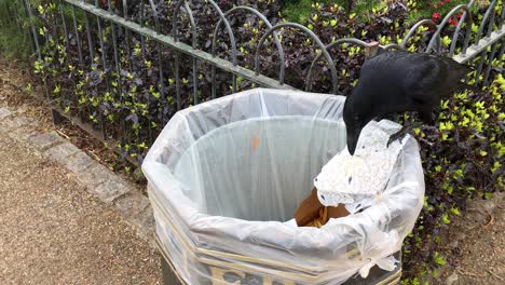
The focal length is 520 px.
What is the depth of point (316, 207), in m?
2.145
